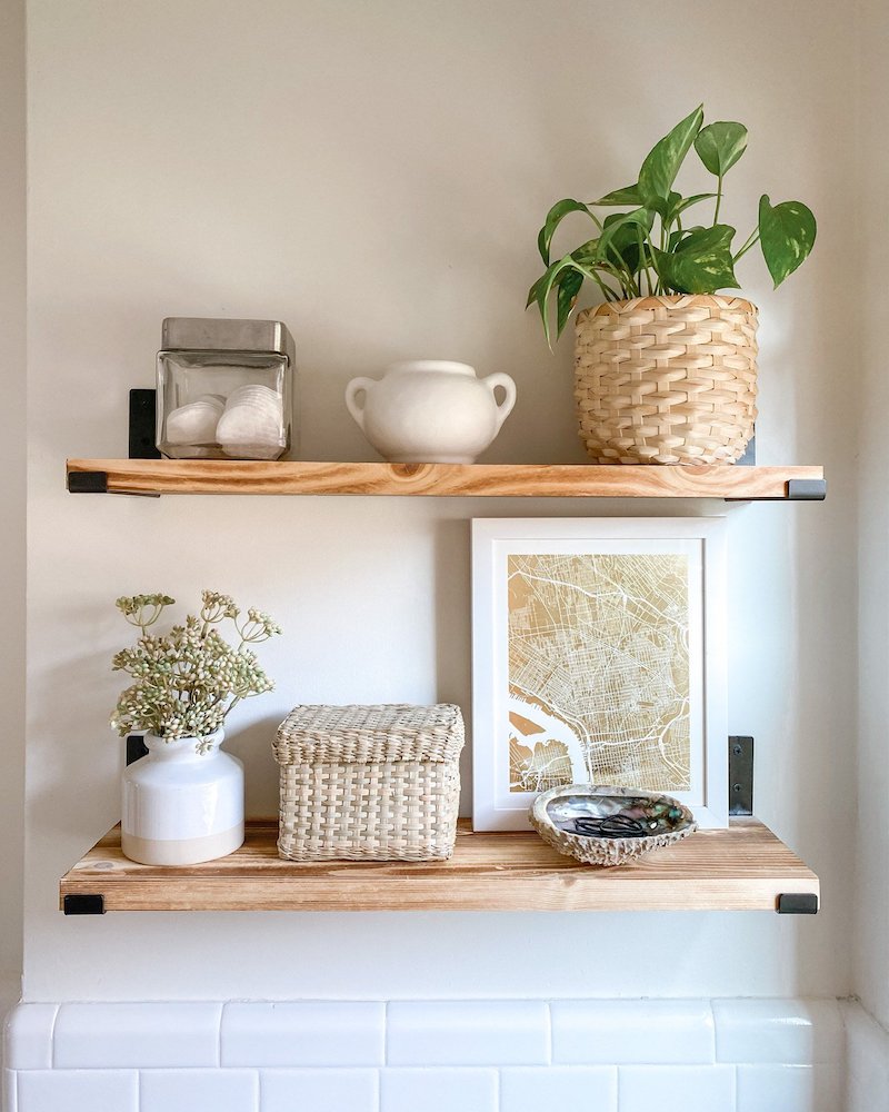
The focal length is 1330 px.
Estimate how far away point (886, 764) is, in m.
1.196
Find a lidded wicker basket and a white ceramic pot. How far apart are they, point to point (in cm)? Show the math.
Lidded wicker basket: at (370, 783), depth ≈ 110.7 cm
White ceramic pot: at (430, 410), depth ≈ 108.4 cm
Difference in the image plane ≈ 31.0 cm
Depth difference = 110.7 - 108.4 = 2.3 cm
Straight-line distance = sqrt(difference in the image plane^2 + depth difference^2) = sqrt(31.0^2 + 2.3^2) = 31.1 cm
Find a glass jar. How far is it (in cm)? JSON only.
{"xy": [226, 389], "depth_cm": 111.6}
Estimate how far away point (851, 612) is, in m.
1.249
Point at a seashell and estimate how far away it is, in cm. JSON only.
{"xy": [609, 822], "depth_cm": 115.4}
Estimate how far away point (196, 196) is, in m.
1.223
